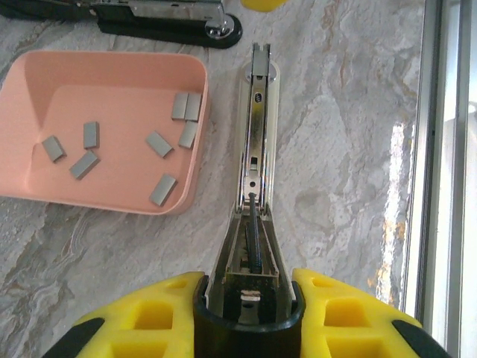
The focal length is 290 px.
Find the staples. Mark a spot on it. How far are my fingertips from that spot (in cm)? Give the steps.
Where the fingertips would meet: pixel (246, 289), depth ≈ 9.3 cm
Staples: pixel (163, 191), depth ≈ 24.7 cm
Ahead = object depth − fingertip depth = 24.7 − 9.3 = 15.4 cm
Right of the fingertips ≈ -6.7 cm
Down from the fingertips ≈ -2.5 cm
Total distance = √(ahead² + right² + down²) = √(15.4² + (-6.7)² + (-2.5)²) = 17.0 cm
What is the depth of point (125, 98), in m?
0.281
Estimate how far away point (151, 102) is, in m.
0.276
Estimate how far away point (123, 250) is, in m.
0.245
